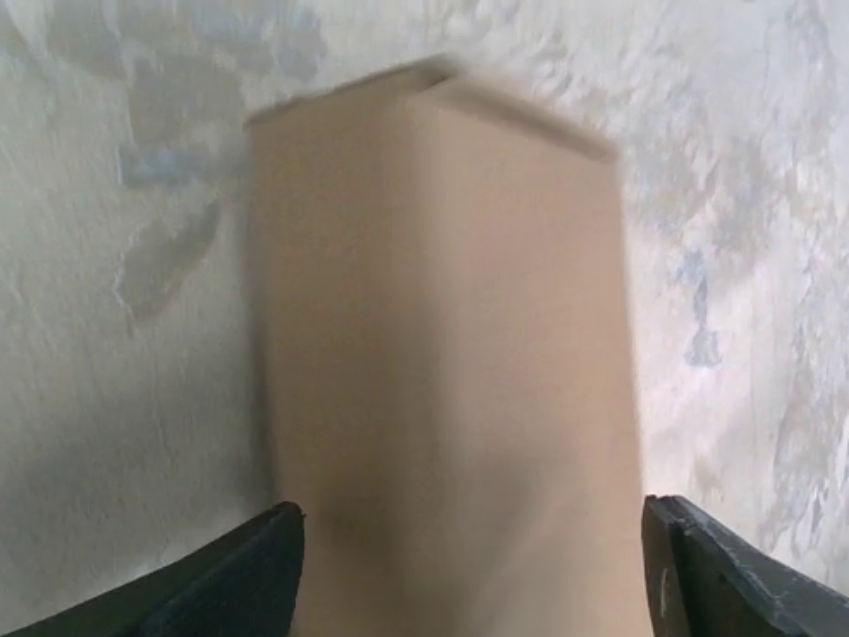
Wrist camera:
<question>How far away does the box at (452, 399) sit from the point where this was shot? Give it in centimetres.</question>
<answer>Around 14.4 cm</answer>
<question>Measure the sideways offset of the box from the jaws. Give it in centimetres.</question>
<answer>Left 0.5 cm</answer>
